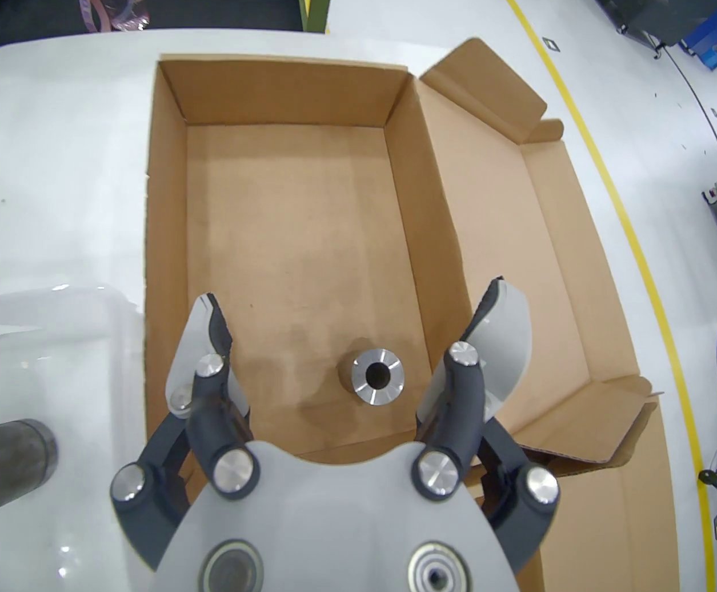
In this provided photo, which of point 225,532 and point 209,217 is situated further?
point 209,217

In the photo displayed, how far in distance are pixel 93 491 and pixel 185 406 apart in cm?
19.7

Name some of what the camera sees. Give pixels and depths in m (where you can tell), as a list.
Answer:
- metal bushing [376,378]: 0.198 m
- dark cylinder [19,460]

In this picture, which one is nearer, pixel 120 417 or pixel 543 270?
pixel 120 417

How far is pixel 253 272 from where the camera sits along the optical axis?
0.232 m

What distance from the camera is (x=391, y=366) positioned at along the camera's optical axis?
0.629 feet

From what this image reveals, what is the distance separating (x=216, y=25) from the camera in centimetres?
48.5

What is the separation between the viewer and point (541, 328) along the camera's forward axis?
25.2cm

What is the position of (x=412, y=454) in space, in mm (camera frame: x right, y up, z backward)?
(12, -37, -64)

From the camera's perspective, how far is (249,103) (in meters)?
0.234

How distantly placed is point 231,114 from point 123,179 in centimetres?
11.4

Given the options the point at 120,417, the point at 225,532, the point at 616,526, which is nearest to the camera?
the point at 225,532

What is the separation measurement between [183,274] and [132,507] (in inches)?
7.13

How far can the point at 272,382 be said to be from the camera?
0.720 feet

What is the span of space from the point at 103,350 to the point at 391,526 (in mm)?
251

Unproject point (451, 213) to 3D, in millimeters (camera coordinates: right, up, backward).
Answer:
(71, 64, -212)

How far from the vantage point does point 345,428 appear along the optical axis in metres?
0.226

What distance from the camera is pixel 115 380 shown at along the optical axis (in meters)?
0.197
